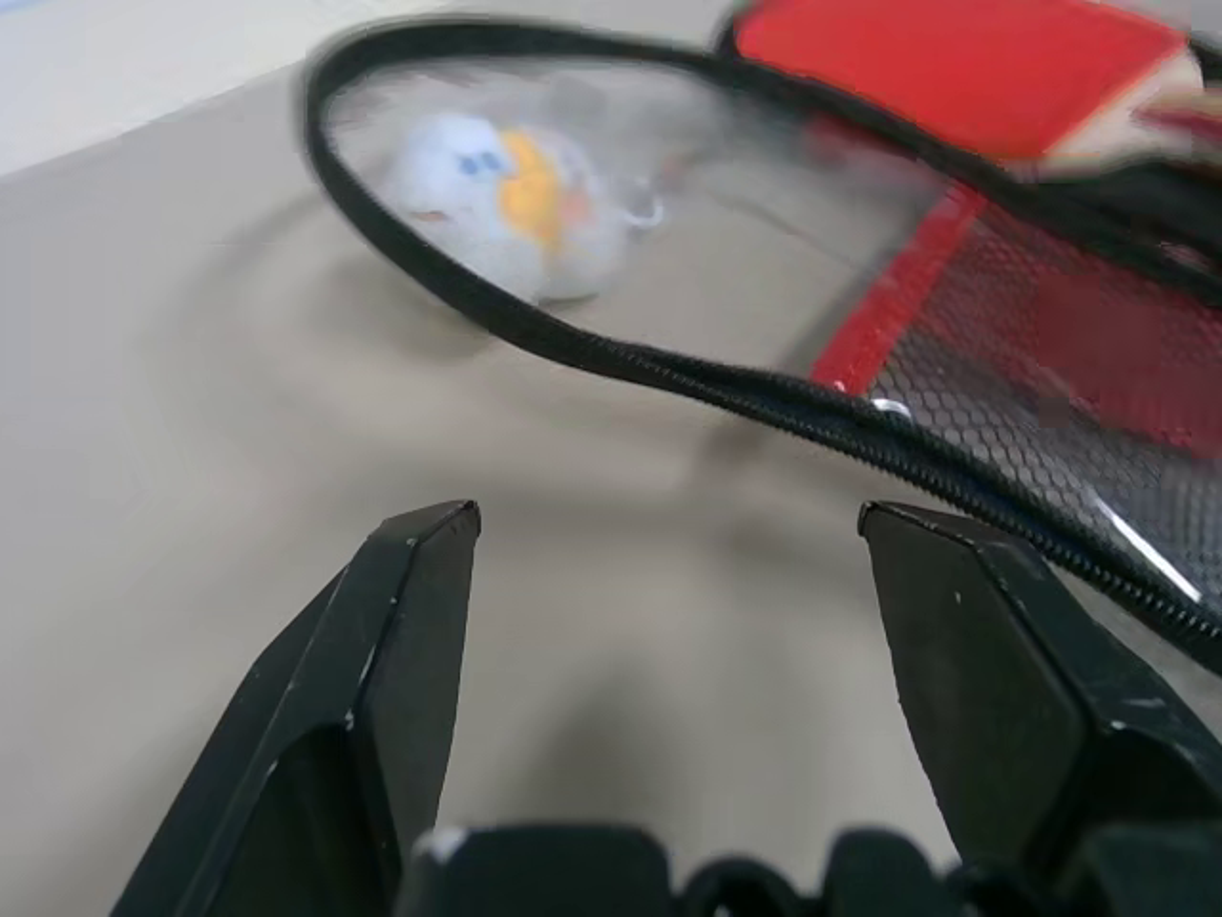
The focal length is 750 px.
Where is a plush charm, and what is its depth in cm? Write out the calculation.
Location: (516, 201)
Opposite edges: (409, 130), (617, 269)
Size in pixels = √((617 − 409)² + (269 − 130)²) = 250 px
Physical size ≈ 6.1 cm
Distance from the camera = focal length × physical size ÷ size in pixels = 750 × 6.1 ÷ 250 = 18.3 cm
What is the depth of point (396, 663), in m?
0.067
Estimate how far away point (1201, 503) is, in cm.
14.9
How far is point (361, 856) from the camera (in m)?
0.064
